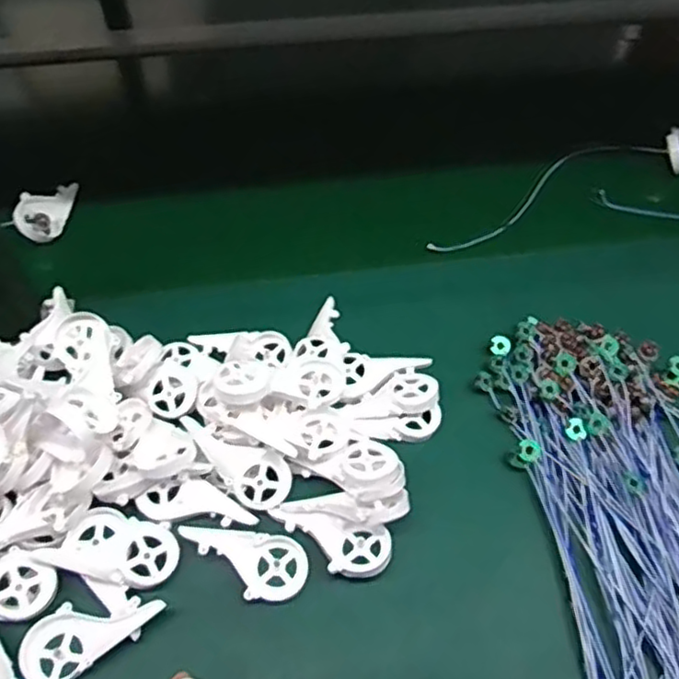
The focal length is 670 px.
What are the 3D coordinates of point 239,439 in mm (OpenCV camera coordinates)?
(-75, 75, 503)

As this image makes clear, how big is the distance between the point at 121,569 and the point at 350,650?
167 mm

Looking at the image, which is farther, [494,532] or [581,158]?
[581,158]

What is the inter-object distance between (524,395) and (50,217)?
0.494m

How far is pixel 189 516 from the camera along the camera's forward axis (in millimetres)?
495

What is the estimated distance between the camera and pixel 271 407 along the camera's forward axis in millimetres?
540

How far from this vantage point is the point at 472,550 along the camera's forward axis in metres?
0.497

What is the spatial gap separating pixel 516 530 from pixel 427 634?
104mm

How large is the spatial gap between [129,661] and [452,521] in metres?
0.247

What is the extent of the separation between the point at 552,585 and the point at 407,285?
11.30 inches

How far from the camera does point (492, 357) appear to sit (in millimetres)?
587

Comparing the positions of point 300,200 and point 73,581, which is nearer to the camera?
point 73,581

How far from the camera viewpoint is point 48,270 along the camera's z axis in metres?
0.685

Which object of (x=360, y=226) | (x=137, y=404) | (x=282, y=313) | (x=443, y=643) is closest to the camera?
(x=443, y=643)

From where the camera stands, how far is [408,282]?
0.632 meters

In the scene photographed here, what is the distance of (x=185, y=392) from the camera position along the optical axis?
543mm

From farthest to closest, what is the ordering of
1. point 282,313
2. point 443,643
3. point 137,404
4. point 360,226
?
point 360,226, point 282,313, point 137,404, point 443,643

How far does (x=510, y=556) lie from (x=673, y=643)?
0.389ft

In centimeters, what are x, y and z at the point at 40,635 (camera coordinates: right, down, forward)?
(-20.1, 19.8, 44.7)

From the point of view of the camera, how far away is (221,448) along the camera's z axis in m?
0.503

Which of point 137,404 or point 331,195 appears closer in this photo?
point 137,404

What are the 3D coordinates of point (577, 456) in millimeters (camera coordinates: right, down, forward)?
(189, 93, 530)

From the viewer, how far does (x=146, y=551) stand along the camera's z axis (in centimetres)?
47.0
